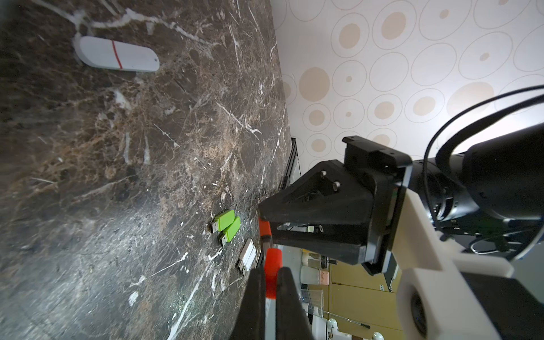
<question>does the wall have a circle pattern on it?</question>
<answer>yes, it does</answer>
<question>Work out how far the drive at (248,256) is from point (274,138).</question>
<answer>approx. 29.3 centimetres</answer>
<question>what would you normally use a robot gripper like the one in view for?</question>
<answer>grabbing and holding things</answer>
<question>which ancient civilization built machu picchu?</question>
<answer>Machu Picchu was built by the Inca.</answer>
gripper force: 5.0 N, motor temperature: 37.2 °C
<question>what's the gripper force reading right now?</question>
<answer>The gripper force is 5.0 N.</answer>
<question>Tell me the depth offset from the point at (272,260) to the drive at (248,256).</question>
<answer>approx. 24.0 centimetres</answer>
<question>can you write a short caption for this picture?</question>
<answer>A robot gripper works above a dark marbled surface with a few small objects on it.</answer>
<question>Which one is more in the foreground, point (223,309) or point (486,165)?</question>
<answer>point (486,165)</answer>
